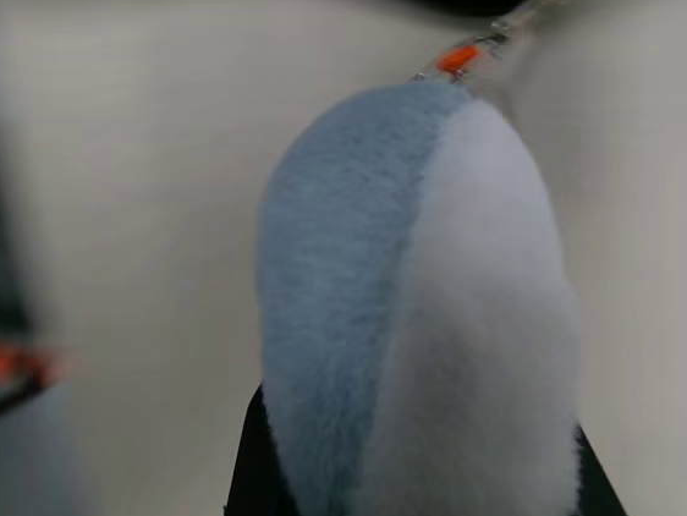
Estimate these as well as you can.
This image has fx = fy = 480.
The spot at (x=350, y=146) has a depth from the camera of 62 millimeters.
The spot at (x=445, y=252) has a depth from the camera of 56 millimeters.
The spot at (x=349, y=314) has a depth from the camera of 57 millimeters.
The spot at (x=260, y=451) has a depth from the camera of 64 millimeters.
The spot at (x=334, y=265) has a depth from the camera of 58 millimeters.
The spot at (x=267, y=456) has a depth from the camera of 63 millimeters.
